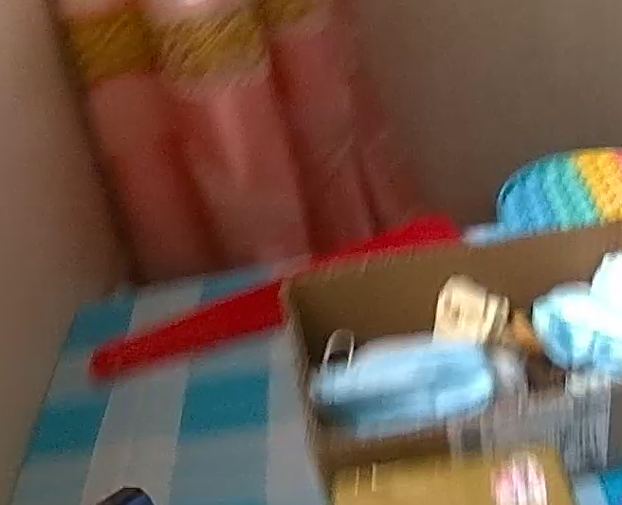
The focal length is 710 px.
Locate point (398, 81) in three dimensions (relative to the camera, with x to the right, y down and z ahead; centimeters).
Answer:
(13.9, -28.4, 113.7)

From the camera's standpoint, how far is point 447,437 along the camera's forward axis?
0.28 metres

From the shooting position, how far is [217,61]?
20.45 inches

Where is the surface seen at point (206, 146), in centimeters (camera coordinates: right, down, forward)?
(-8.6, -8.7, 57.1)

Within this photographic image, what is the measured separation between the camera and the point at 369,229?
0.76 m

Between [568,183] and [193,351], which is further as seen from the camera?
[568,183]

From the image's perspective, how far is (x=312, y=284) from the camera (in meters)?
0.39

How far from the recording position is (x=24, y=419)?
42.5 centimetres

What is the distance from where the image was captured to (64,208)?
55.8cm

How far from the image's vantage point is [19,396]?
42.5 centimetres

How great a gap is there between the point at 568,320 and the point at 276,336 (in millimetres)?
204

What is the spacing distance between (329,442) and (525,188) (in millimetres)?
354

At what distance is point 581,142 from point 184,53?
2.906ft

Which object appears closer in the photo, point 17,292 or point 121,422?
point 121,422

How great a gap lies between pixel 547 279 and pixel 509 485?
178mm

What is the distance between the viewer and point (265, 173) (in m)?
0.58

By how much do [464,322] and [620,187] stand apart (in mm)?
274

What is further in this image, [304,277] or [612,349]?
[304,277]

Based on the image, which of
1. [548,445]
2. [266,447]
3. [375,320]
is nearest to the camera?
[548,445]

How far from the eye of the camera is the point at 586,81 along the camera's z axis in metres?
1.14

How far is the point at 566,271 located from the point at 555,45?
83.9 cm

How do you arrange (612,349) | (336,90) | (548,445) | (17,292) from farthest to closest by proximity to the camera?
(336,90) > (17,292) > (612,349) > (548,445)

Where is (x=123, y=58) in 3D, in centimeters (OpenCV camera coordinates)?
(-16.5, -17.1, 59.0)
